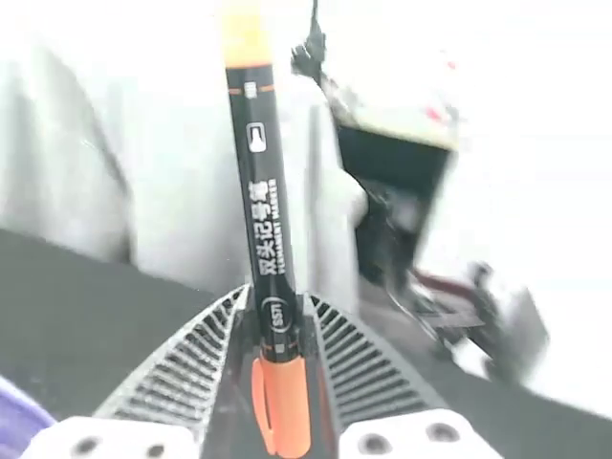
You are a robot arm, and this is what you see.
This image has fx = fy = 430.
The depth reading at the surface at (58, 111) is 63 cm.
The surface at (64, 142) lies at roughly 65 cm from the camera.
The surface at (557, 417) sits 42 cm from the camera.
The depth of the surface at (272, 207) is 12 cm.
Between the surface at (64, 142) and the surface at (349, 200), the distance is 44 cm.
